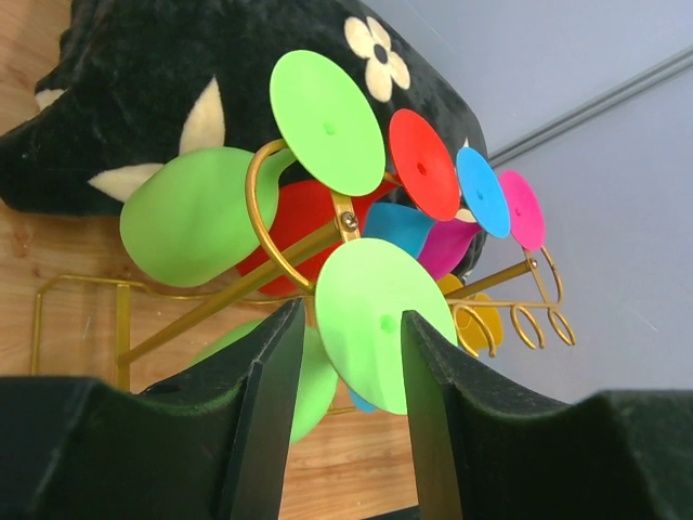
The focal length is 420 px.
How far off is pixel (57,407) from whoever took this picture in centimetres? 3
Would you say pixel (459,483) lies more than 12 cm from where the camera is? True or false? false
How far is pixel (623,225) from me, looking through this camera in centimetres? 81
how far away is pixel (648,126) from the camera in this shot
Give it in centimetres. 81
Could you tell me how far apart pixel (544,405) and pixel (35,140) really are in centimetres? 41
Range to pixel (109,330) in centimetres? 41
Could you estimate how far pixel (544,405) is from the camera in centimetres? 7
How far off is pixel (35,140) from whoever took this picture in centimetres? 34
